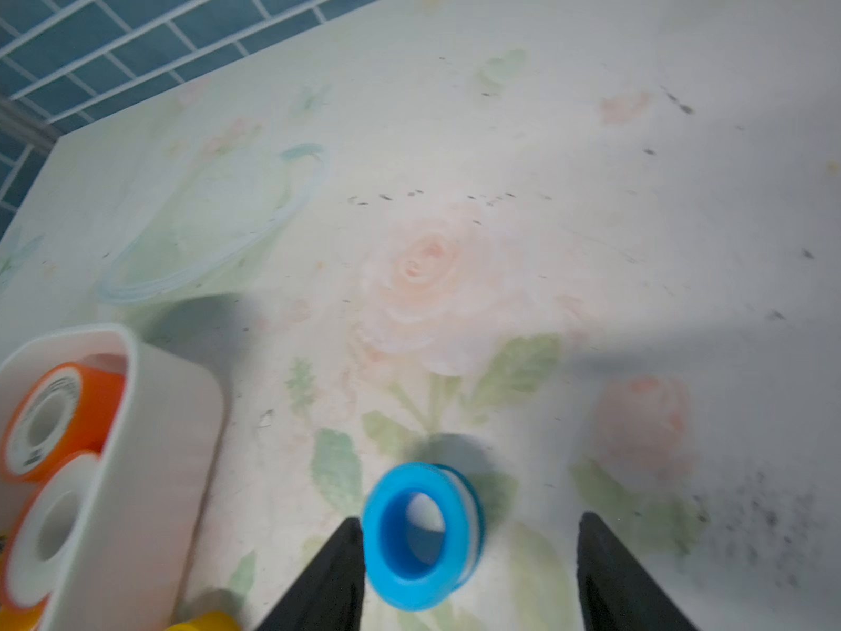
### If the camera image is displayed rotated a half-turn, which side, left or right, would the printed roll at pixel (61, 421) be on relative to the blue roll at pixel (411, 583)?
right

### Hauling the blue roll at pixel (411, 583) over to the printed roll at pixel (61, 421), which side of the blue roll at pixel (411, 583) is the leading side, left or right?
left

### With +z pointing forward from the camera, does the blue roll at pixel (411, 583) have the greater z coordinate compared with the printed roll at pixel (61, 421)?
no

